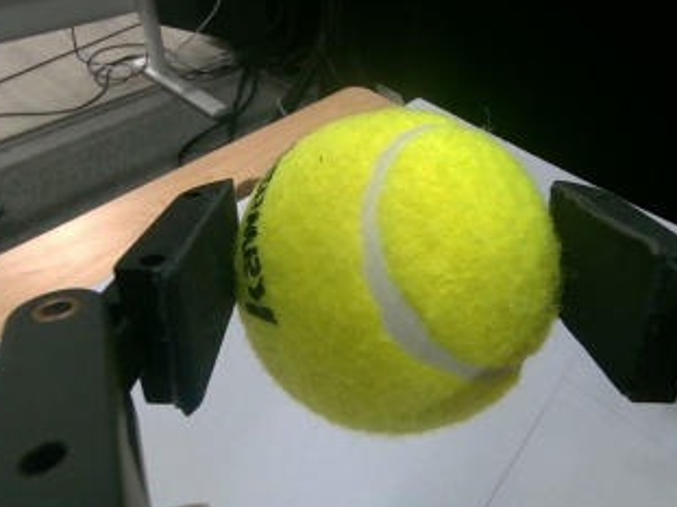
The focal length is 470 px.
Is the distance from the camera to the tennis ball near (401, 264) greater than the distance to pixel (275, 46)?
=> nope
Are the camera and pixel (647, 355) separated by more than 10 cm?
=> nope
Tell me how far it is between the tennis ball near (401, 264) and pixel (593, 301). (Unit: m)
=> 0.041 m
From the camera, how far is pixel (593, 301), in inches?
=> 3.6 in
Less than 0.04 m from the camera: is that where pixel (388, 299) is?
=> nope
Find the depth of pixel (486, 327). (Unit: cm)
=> 8.4 cm
